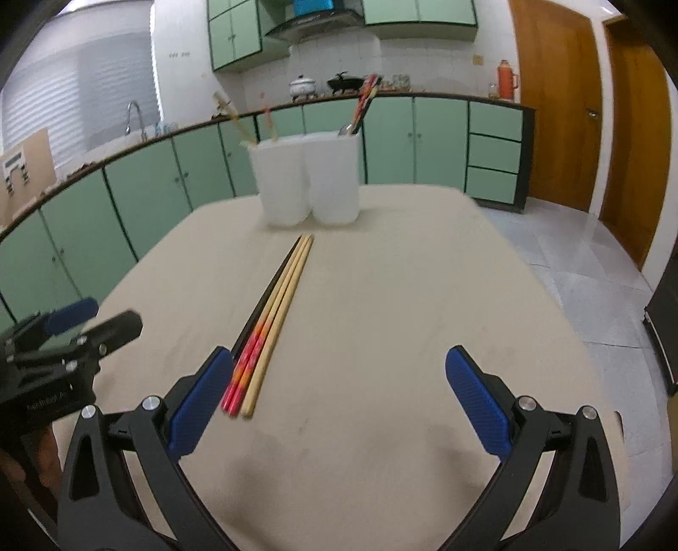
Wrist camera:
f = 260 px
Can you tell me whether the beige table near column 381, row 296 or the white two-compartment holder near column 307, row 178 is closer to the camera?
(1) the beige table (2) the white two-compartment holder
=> (1) the beige table
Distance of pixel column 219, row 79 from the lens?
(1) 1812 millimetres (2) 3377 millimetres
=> (1) 1812 millimetres
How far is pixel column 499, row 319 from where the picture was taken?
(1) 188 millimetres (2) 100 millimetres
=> (1) 188 millimetres
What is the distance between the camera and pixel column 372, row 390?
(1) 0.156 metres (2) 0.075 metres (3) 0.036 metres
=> (1) 0.156 metres
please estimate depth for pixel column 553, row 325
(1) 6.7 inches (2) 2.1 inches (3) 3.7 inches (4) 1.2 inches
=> (1) 6.7 inches
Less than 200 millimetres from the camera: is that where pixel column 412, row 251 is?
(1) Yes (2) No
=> (2) No
